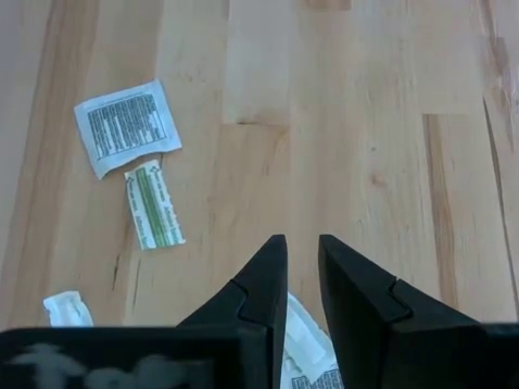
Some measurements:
Input: More than 130 mm wide: is that true of the white printed packet @ (127,128)? Answer yes or no.
Output: No
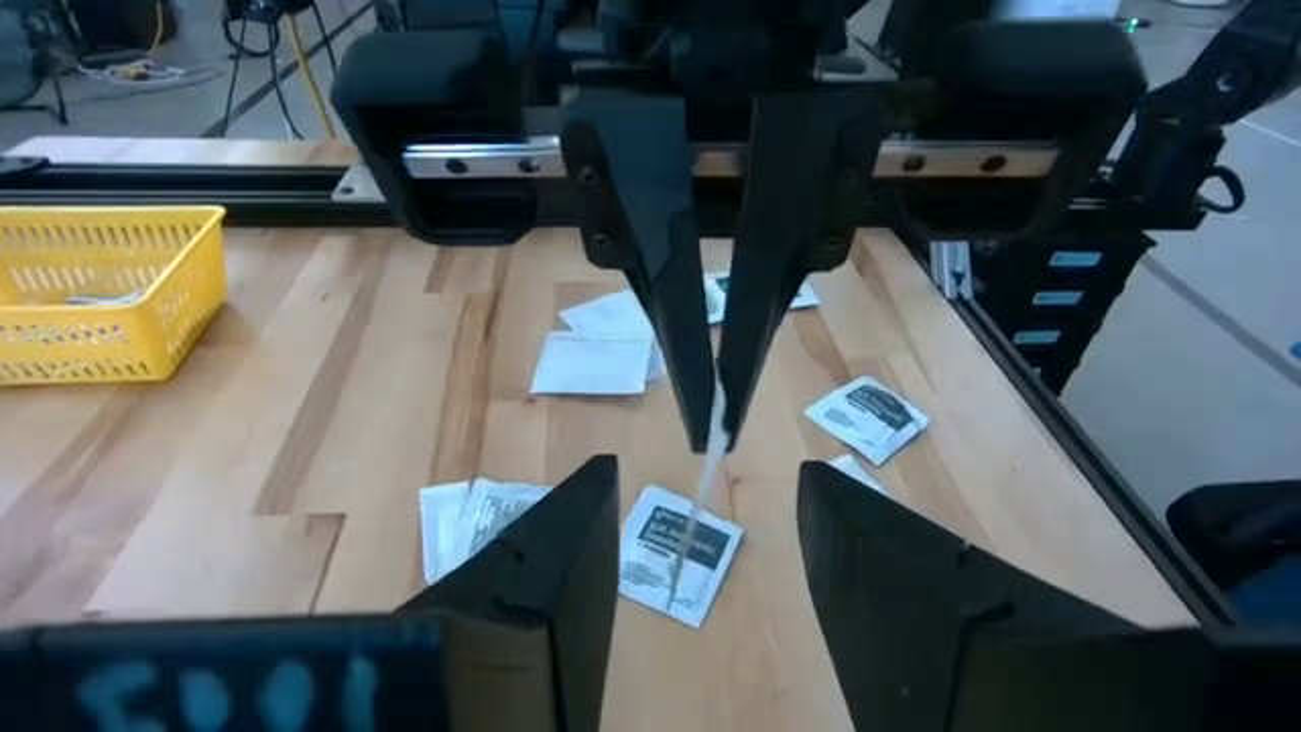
Input: More than 100 mm wide: is that true of the narrow white packet @ (860,413)? Answer yes or no.
Output: No
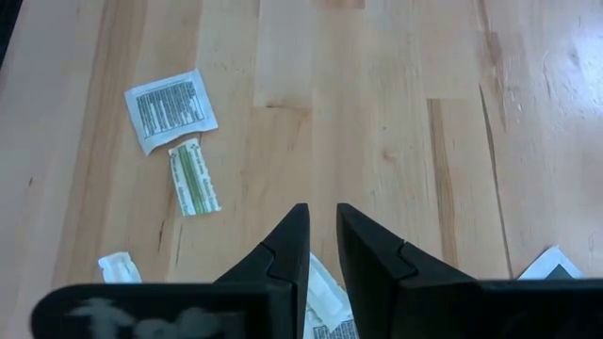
Input: More than 30 mm wide: is that true of the white packet @ (171,109)? Answer yes or no.
Output: Yes
